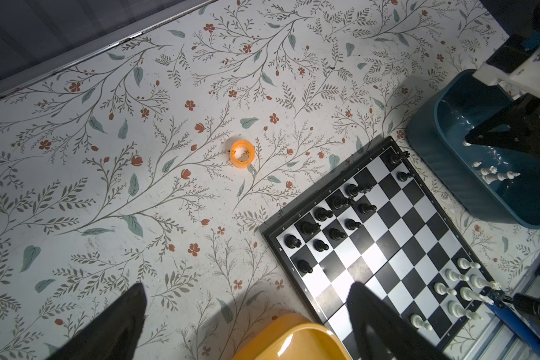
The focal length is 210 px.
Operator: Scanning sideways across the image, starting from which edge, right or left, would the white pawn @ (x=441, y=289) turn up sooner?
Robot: Right.
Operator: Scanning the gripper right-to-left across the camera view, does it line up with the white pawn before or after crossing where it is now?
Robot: Before.
